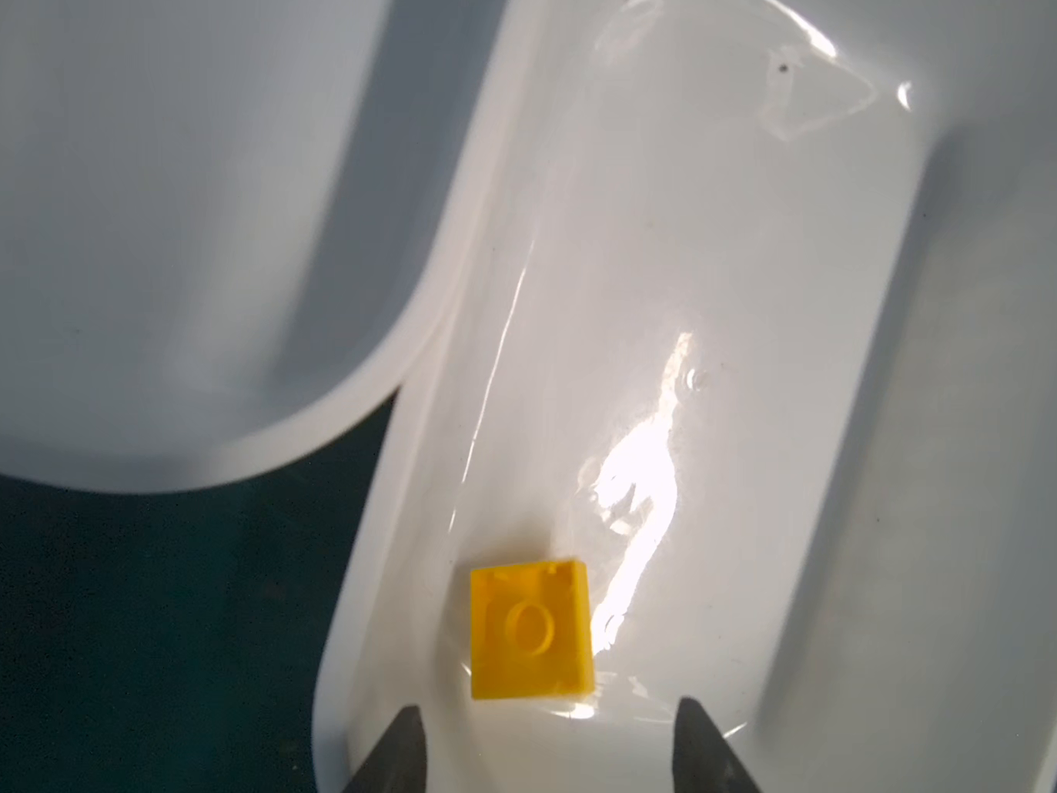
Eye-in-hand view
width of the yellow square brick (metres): 0.028
